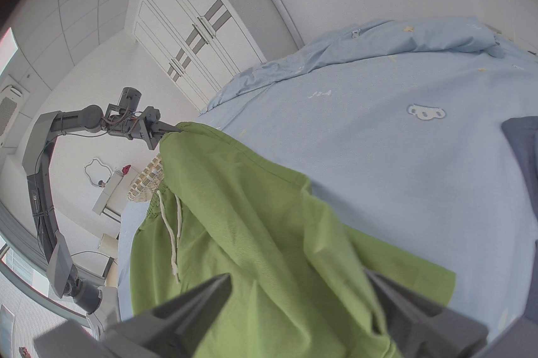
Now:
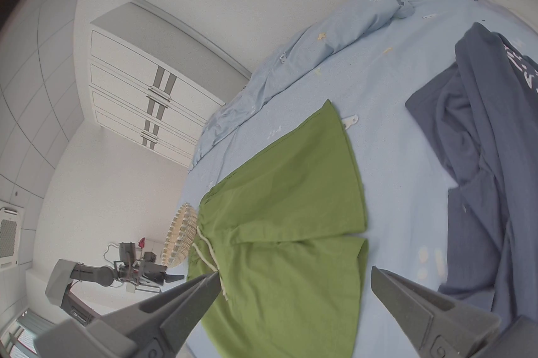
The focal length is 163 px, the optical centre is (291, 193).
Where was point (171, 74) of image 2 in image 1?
[227, 12]
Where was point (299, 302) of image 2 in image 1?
[286, 338]
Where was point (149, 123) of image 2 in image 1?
[182, 53]
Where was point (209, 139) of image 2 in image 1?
[235, 87]
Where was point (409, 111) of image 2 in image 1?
[504, 134]
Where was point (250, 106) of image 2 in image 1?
[297, 66]
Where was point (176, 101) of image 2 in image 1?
[219, 40]
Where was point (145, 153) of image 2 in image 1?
[166, 83]
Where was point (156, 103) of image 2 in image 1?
[199, 35]
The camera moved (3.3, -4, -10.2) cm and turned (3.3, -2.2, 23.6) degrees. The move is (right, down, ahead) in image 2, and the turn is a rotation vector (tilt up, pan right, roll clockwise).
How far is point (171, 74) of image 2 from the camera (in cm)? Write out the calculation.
In image 1: (227, 12)
Lens distortion: too large to triangulate
Estimated depth: about 92.0 cm
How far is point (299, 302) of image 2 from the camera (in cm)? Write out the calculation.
In image 1: (286, 338)
Lens distortion: too large to triangulate
Estimated depth: about 19.1 cm
